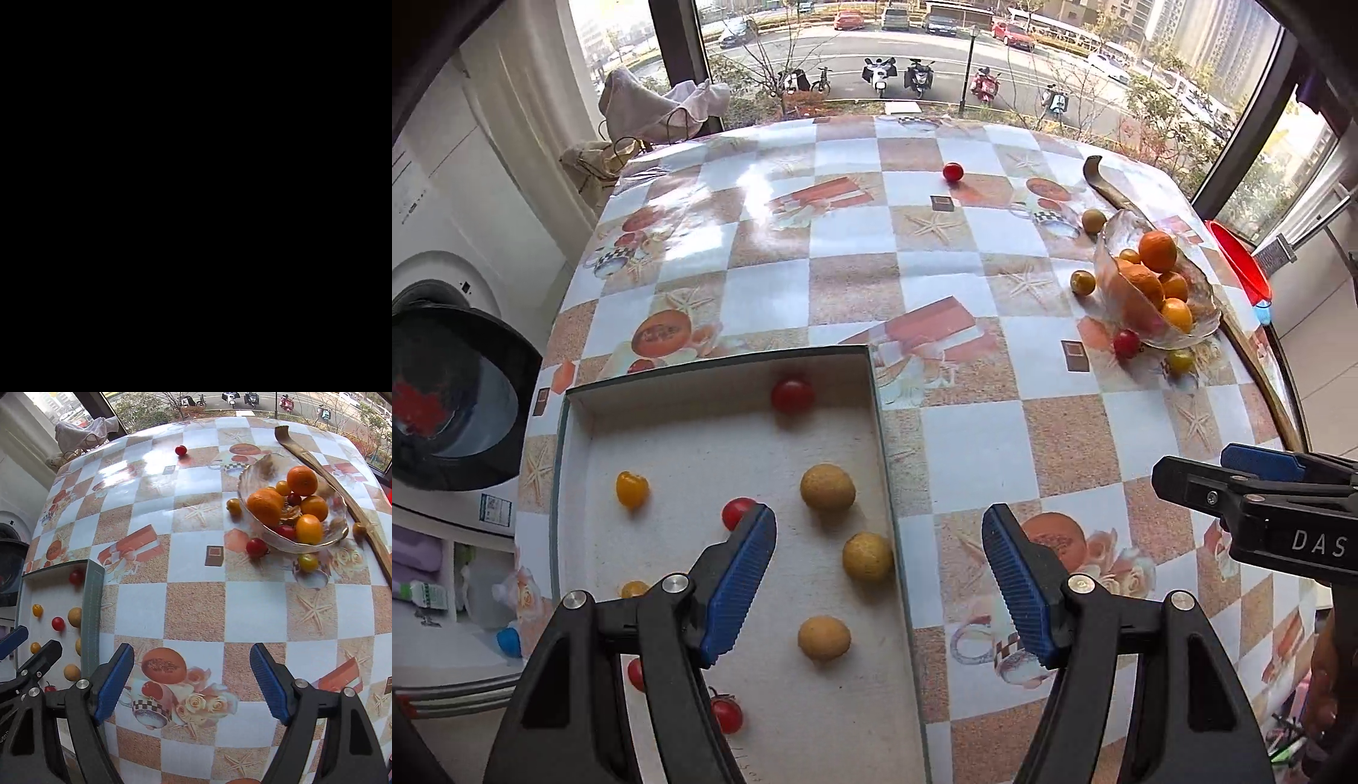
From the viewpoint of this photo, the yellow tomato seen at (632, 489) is 0.180 m away.
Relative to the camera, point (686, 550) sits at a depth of 0.182 m.
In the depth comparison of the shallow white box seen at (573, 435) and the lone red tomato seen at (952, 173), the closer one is the shallow white box.
